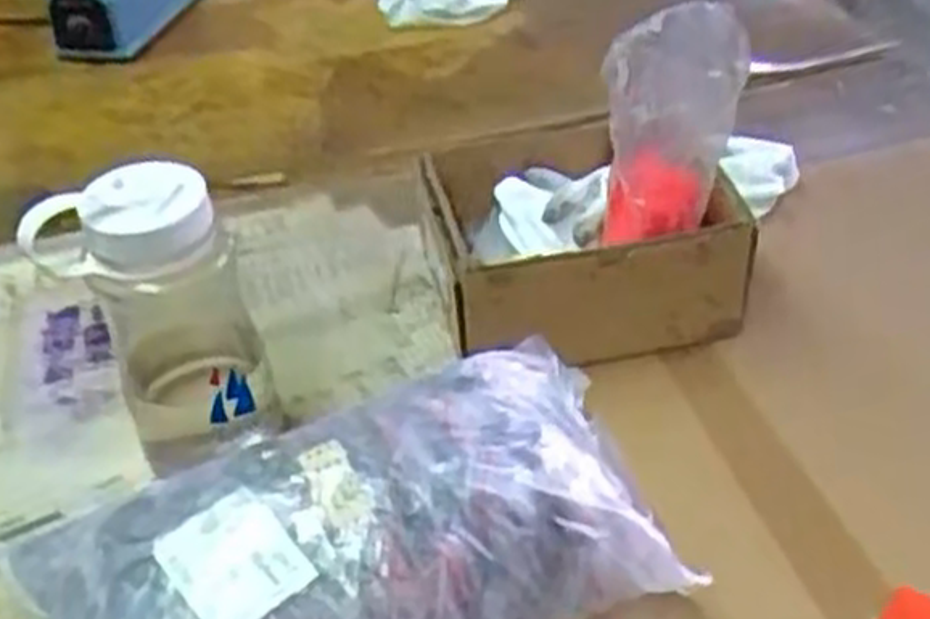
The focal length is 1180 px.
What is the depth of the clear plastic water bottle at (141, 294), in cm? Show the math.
Edge pixels: (98, 175), (216, 448)
Actual span ≈ 17.1 cm
Span in the image = sqrt((216 - 98)^2 + (448 - 175)^2) = 297 px
Distance from the camera = focal length * actual span / span in the image = 1180 * 17.1 / 297 = 67.9 cm
